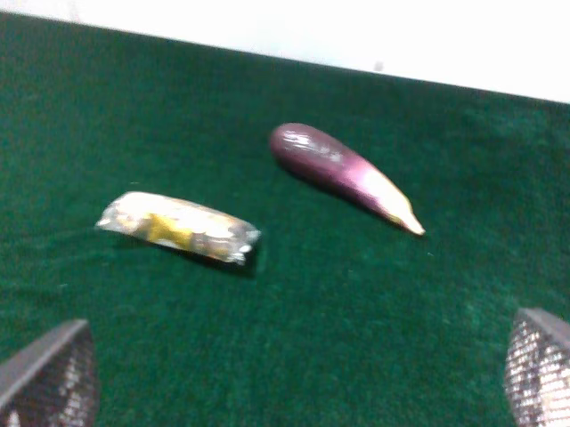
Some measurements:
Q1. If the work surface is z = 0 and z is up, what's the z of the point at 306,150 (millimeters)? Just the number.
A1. 37

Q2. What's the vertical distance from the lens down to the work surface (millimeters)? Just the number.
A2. 375

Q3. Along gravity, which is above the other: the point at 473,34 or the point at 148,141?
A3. point at 473,34

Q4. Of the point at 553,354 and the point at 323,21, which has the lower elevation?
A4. point at 323,21

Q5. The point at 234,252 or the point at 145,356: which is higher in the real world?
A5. point at 234,252

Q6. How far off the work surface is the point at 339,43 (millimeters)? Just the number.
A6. 25

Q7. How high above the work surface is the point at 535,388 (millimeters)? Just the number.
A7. 280

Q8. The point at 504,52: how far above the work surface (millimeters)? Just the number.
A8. 44

